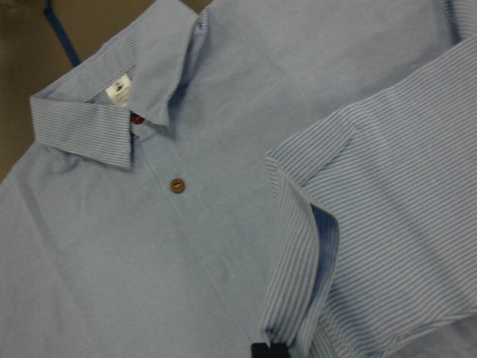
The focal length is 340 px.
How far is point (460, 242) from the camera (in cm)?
22.2
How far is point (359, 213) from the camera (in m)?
0.236
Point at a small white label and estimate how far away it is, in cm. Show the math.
Pixel: (118, 91)
Edge pixels: (111, 100), (129, 86)
Span in pixels = sqrt((129 - 111)**2 + (100 - 86)**2) = 23 px
Real span ~ 2.2 cm
Depth = focal length * real span / span in pixels = 340 * 2.2 / 23 = 32.5 cm
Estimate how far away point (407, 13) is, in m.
0.256
